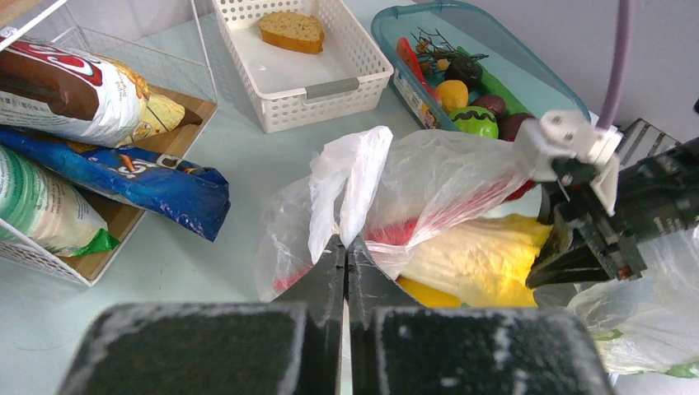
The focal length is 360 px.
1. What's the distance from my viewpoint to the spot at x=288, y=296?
8.4 centimetres
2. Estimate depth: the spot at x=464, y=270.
30.4 centimetres
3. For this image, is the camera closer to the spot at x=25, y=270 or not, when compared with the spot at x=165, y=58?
yes
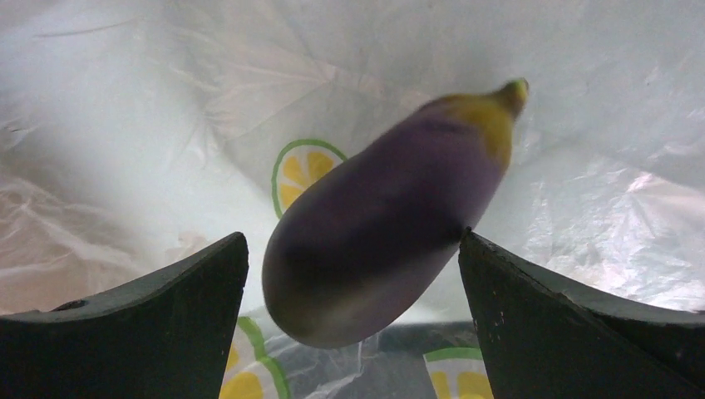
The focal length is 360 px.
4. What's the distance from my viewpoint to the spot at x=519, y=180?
17.0 centimetres
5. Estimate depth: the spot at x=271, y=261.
14.1 centimetres
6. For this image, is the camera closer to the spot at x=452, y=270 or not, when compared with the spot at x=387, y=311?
no
